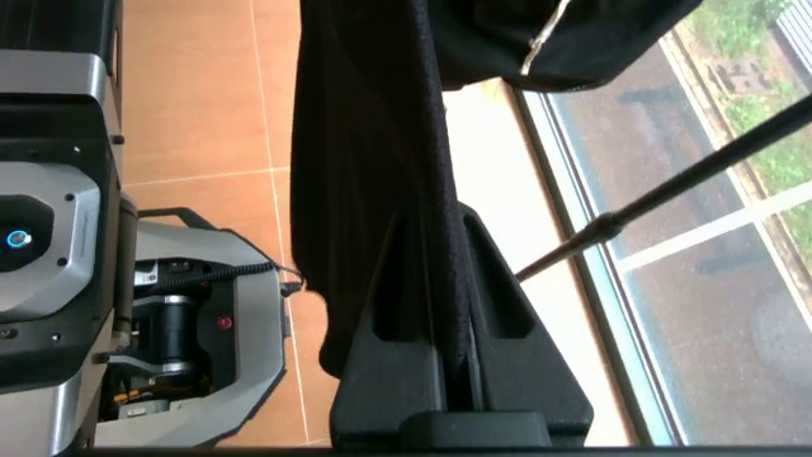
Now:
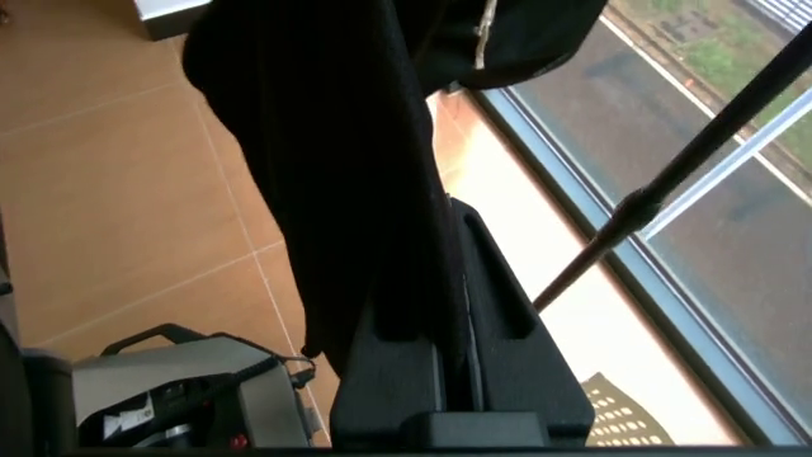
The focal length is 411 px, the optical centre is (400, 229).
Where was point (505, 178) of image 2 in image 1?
[515, 170]
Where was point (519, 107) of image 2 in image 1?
[550, 113]
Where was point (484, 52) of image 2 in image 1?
[531, 62]
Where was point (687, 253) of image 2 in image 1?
[648, 285]
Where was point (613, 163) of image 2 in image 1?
[614, 187]
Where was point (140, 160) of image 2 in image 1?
[187, 50]
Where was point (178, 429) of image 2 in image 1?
[175, 298]
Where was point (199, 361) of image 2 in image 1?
[207, 247]
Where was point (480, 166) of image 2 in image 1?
[496, 153]
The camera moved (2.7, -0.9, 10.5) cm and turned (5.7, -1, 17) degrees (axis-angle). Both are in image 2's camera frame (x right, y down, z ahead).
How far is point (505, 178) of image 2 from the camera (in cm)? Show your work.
Same point in image 1: (515, 170)
Lens distortion: small
Corrected for the turn = (515, 170) rotated by (-5.7, 1, -17) degrees = (505, 179)
Disparity in y = 179 - 178 = 1 px, too small to triangulate
Depth by eye ≈ 130.8 cm
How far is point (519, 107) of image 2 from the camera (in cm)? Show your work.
Same point in image 1: (550, 113)
Lens distortion: small
Corrected for the turn = (550, 113) rotated by (-5.7, 1, -17) degrees = (520, 116)
Disparity in y = 116 - 107 = 9 px, too small to triangulate
Depth by eye ≈ 139.5 cm
